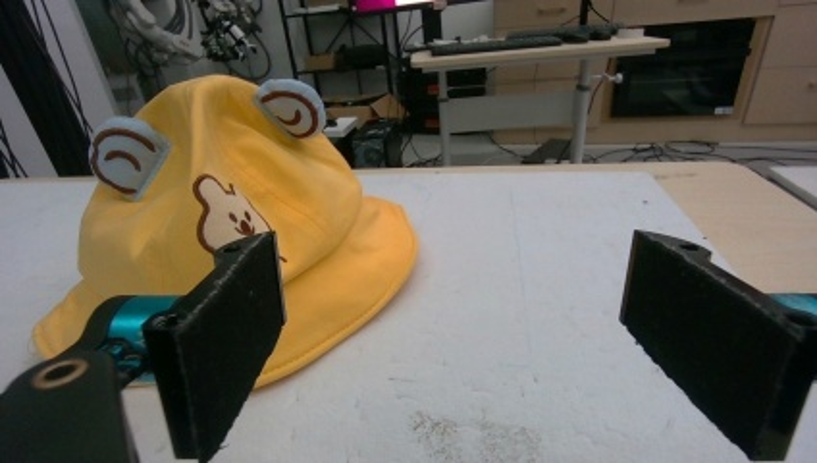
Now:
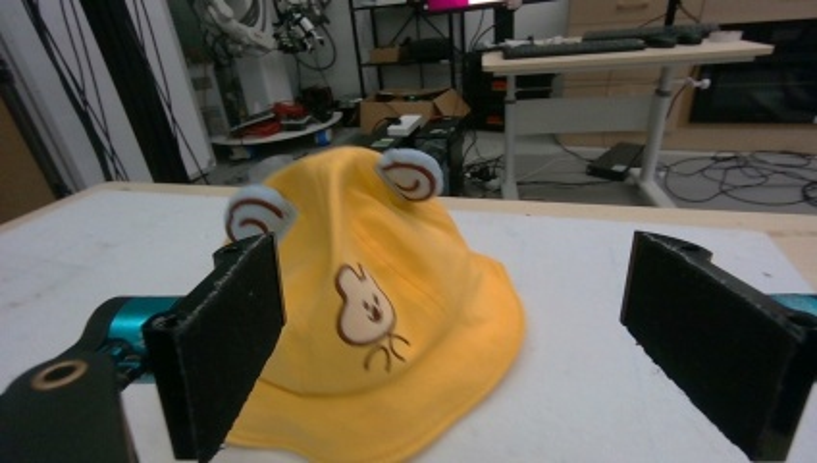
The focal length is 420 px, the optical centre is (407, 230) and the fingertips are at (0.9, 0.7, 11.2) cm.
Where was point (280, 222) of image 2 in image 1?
[151, 155]
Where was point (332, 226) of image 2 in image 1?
[194, 139]
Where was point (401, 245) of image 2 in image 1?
[280, 171]
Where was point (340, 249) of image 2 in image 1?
[201, 160]
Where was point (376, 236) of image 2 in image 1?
[254, 163]
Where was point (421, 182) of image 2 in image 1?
[301, 113]
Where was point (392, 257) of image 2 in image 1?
[271, 183]
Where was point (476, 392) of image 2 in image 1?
[363, 312]
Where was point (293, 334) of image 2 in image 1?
[153, 248]
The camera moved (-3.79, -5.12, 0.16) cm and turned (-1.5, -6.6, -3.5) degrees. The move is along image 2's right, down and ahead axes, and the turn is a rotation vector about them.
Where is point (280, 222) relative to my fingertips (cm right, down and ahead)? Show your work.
Match in image 1: (151, 155)
Lens distortion: small
With the camera's turn undone = (151, 155) rotated by (1.5, 6.6, 3.5) degrees = (217, 135)
Disparity in y = 135 - 222 = -87 px
Pixels from centre = 135 - 230 = -95 px
Depth = (focal length * move down - pixels from centre * move ahead) / disparity = (420 * (-5.12) - (-95) * 0.16) / (-87) = (-2150.4 - (-15.2)) / (-87) = -2135.2 / (-87) = 24.5 cm
Right of the camera = (x - centre x) * depth / focal length = (280 - 407) * 24.5 / 420 = -7.4 cm
Down from the camera = (y - centre y) * depth / focal length = (222 - 230) * 24.5 / 420 = -0.5 cm
From the fingertips = (right, down, depth) - fingertips = (-7.4, -0.5, 24.5) - (0.9, 0.7, 11.2) = (-8.3, -1.2, 13.3) cm
Between the fingers? no
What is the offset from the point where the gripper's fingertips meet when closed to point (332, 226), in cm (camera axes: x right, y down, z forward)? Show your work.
Match in image 1: (194, 139)
Lens distortion: small
With the camera's turn undone = (194, 139) rotated by (1.5, 6.6, 3.5) degrees = (256, 121)
Disparity in y = 121 - 226 = -105 px
Pixels from centre = 121 - 230 = -109 px
Depth = (focal length * move down - pixels from centre * move ahead) / disparity = (420 * (-5.12) - (-109) * 0.16) / (-105) = (-2150.4 - (-17.44)) / (-105) = -2132.96 / (-105) = 20.3 cm
Right of the camera = (x - centre x) * depth / focal length = (332 - 407) * 20.3 / 420 = -3.6 cm
Down from the camera = (y - centre y) * depth / focal length = (226 - 230) * 20.3 / 420 = -0.2 cm
From the fingertips = (right, down, depth) - fingertips = (-3.6, -0.2, 20.3) - (0.9, 0.7, 11.2) = (-4.5, -0.9, 9.1) cm
Between the fingers? no
